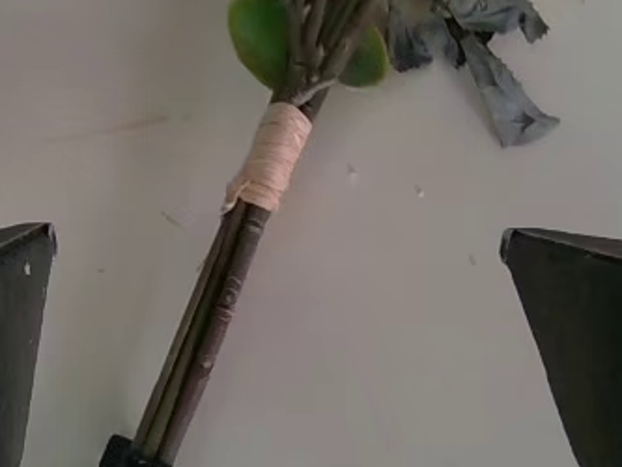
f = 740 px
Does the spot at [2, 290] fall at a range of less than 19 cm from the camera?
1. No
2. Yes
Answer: 2. Yes
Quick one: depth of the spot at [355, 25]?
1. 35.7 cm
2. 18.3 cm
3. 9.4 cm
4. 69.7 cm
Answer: 2. 18.3 cm
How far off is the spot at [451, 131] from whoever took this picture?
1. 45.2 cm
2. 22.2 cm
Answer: 2. 22.2 cm
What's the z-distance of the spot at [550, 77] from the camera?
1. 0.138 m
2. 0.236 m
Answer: 2. 0.236 m
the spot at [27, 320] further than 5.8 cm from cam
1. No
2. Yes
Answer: 2. Yes
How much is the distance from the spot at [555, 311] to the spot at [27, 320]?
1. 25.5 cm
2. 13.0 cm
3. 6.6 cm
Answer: 3. 6.6 cm
